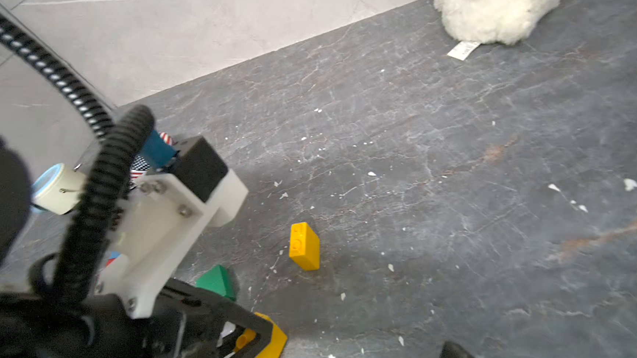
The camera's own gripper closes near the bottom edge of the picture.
The arm's lateral step to align the jaws with the yellow brick seen at (303, 237) is 25 mm to the left.
The lateral offset of the green brick seen at (214, 280) from the gripper fingertips is 123 mm to the left.
Projected onto the approach axis, the distance from the fingertips to the yellow brick seen at (303, 237) comes to 132 mm.
In this image, the depth of the green brick seen at (214, 280) is roughly 265 mm.
